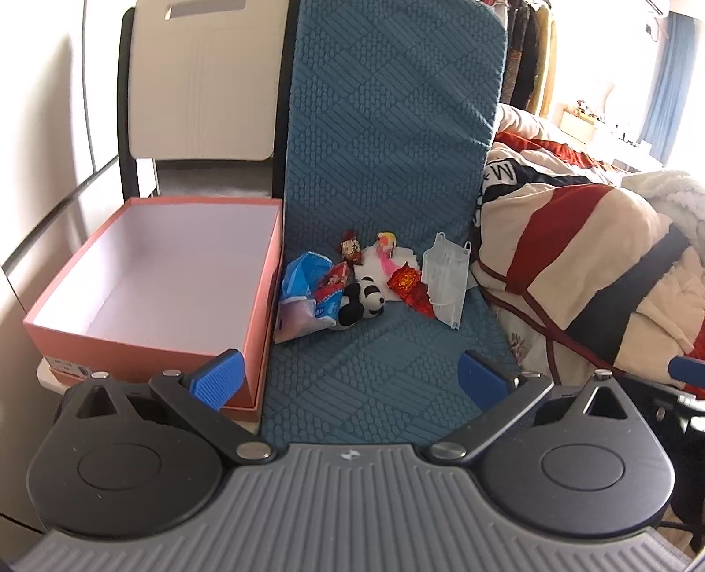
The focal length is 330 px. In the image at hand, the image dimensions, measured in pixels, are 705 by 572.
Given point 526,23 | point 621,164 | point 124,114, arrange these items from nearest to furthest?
1. point 124,114
2. point 526,23
3. point 621,164

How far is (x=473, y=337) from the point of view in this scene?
1.685 ft

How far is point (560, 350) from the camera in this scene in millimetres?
385

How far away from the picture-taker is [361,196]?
22.20 inches

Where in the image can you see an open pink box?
(260, 308)

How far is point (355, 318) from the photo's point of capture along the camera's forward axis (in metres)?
0.470

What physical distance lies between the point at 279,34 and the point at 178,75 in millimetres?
182

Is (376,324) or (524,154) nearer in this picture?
(376,324)

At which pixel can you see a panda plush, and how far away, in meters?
(364,304), 0.492 meters

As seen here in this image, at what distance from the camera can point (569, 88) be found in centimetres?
195.9

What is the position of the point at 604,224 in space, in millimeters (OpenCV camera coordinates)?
(351, -77, 369)

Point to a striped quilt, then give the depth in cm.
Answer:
(586, 264), 37.2 cm

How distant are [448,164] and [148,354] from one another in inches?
20.92

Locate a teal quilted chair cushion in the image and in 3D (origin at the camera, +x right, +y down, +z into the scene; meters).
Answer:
(388,361), at (0.049, 0.115, 0.460)

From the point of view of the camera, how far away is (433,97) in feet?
1.590

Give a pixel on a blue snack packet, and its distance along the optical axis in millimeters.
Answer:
[304,282], 452 millimeters

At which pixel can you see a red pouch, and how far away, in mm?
(408, 284), 563 mm

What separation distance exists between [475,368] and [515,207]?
0.463m

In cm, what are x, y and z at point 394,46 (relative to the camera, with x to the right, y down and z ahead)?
(6.4, -36.3, 42.9)

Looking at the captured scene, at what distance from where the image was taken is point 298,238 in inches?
23.33

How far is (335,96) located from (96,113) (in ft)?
1.935

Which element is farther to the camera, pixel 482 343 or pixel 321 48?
pixel 482 343

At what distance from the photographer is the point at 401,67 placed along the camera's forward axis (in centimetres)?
45.0
